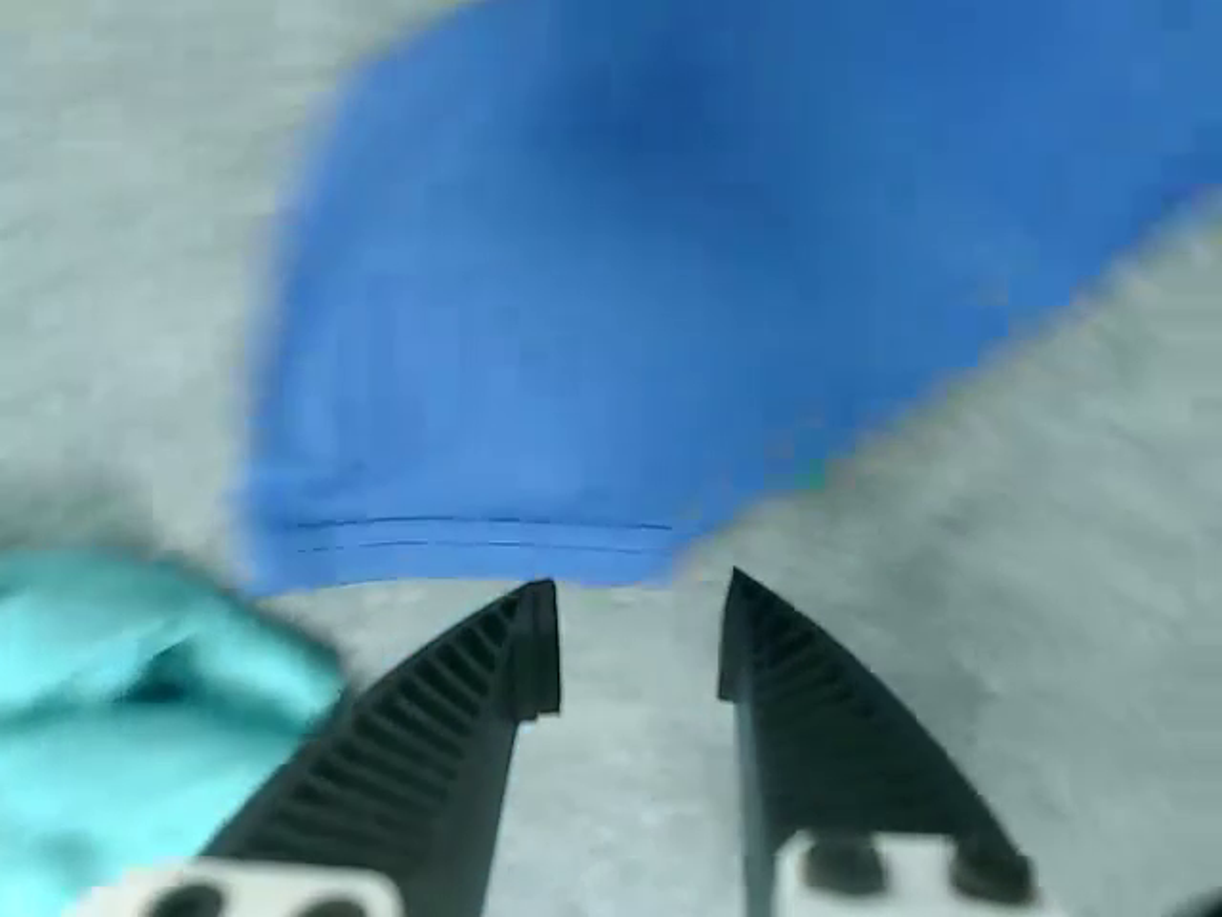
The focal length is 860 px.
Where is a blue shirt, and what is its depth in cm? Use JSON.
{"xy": [686, 285], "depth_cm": 23.4}
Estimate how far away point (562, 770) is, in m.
0.26
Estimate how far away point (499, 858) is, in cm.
26.7
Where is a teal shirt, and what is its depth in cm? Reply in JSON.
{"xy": [115, 705], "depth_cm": 23.7}
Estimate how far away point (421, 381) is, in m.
0.24
